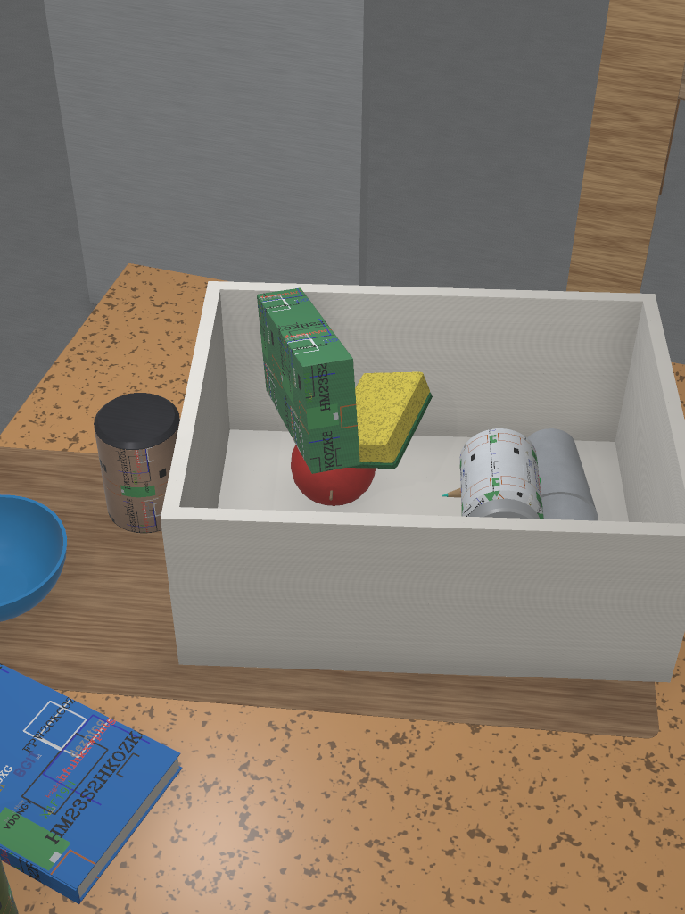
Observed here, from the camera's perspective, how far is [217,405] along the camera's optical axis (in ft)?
3.81

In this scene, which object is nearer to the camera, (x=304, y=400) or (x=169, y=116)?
(x=304, y=400)

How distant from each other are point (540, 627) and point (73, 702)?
36.8 cm

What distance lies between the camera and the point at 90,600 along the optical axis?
3.644ft

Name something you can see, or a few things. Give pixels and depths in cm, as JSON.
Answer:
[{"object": "box", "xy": [309, 379], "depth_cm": 100.5}, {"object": "can", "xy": [136, 457], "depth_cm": 110.2}]

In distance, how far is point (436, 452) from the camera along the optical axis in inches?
49.09

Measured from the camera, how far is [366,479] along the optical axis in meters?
1.16

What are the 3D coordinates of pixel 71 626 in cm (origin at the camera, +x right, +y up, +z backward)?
(-22.8, -14.2, -109.0)

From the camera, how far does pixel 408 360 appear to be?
120.2 centimetres

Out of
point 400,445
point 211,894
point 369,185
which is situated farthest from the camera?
point 369,185

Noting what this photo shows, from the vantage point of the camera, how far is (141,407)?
3.704 feet

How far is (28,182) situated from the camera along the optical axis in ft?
9.63

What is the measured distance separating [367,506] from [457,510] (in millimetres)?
83

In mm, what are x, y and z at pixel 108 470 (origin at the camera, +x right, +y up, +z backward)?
(-203, -12, -1125)

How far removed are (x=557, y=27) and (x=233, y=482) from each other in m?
2.72

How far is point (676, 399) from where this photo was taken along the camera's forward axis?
1048 mm

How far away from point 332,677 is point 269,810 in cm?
13.1

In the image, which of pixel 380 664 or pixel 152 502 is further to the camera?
pixel 152 502
